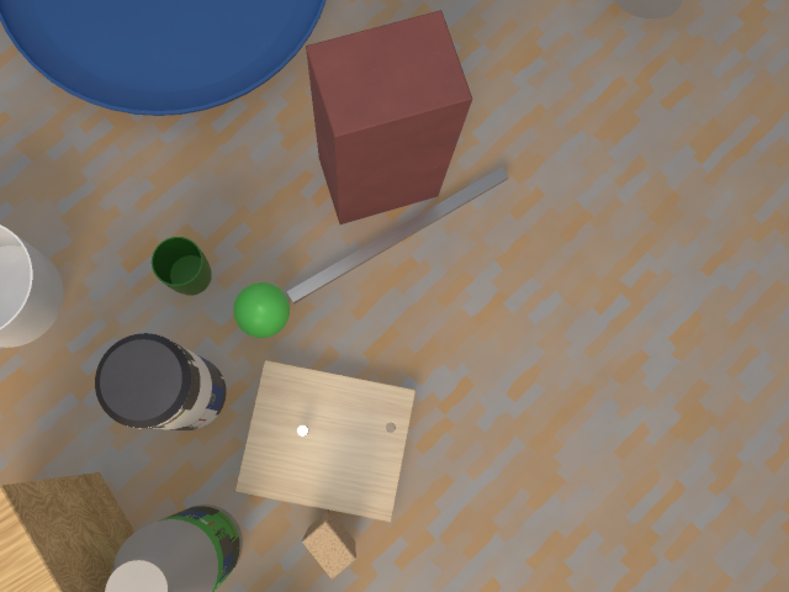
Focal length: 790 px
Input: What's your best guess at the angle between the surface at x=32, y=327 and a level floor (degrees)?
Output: 88 deg
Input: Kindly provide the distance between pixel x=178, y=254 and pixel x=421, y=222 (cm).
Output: 18.1cm
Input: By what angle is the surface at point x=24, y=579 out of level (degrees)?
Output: 0 deg
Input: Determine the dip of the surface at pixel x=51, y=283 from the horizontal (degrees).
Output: 87 deg
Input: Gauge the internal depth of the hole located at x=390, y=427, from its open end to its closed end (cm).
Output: 0.7cm
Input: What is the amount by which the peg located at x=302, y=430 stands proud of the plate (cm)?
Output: 1.5cm
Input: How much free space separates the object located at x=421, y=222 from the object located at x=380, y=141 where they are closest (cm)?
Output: 0.6cm
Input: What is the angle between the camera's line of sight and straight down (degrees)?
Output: 11 deg
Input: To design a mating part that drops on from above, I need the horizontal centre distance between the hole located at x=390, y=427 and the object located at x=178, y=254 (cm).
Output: 18.5cm
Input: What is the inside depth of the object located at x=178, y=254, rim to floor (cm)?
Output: 4.4cm
